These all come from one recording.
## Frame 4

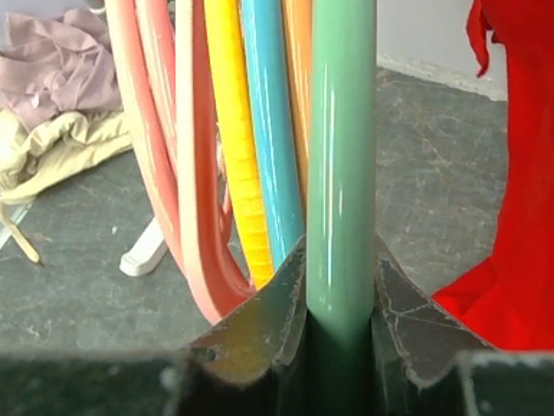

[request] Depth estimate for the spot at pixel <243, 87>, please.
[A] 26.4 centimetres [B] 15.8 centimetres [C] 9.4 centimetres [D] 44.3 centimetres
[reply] [B] 15.8 centimetres
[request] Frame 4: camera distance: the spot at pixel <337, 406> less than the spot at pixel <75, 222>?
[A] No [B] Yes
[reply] [B] Yes
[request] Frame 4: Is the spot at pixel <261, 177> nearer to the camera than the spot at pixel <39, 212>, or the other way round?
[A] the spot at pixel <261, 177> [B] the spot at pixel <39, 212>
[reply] [A] the spot at pixel <261, 177>
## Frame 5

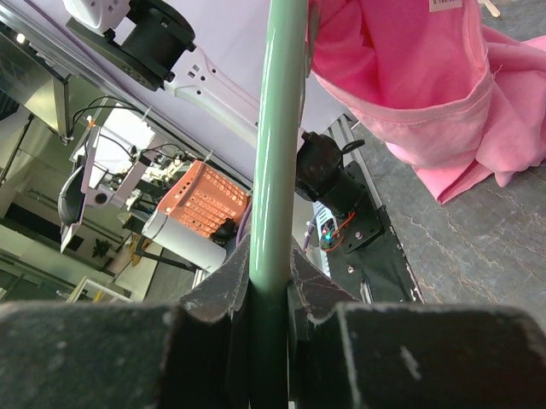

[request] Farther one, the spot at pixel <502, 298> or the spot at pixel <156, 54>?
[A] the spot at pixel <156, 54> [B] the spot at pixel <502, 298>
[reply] [A] the spot at pixel <156, 54>
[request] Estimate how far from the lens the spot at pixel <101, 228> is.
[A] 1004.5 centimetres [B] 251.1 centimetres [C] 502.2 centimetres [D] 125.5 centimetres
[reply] [C] 502.2 centimetres
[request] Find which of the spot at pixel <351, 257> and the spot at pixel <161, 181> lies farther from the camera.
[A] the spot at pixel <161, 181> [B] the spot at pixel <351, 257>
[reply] [A] the spot at pixel <161, 181>
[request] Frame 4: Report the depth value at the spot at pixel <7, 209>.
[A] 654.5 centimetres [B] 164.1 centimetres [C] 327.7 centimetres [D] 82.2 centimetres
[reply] [D] 82.2 centimetres
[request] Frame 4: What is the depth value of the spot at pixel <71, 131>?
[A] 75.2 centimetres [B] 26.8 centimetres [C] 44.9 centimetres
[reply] [A] 75.2 centimetres
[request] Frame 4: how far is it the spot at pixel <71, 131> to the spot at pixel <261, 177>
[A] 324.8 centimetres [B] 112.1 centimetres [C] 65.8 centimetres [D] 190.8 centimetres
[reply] [C] 65.8 centimetres
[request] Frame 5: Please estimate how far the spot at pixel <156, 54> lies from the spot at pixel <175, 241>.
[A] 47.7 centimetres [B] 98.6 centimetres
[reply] [A] 47.7 centimetres
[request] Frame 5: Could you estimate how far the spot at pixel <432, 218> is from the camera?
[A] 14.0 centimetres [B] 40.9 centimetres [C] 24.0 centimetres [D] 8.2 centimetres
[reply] [B] 40.9 centimetres
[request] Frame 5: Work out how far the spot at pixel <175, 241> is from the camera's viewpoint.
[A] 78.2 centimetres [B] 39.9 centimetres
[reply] [A] 78.2 centimetres
